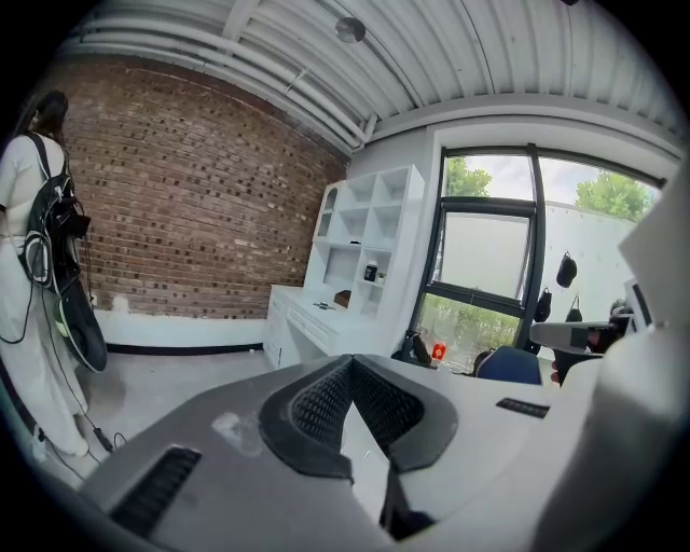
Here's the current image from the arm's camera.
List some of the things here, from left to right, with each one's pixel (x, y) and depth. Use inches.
1. brown box: [343, 298]; 51.0 in
2. white desk with shelves: [349, 300]; 47.9 in

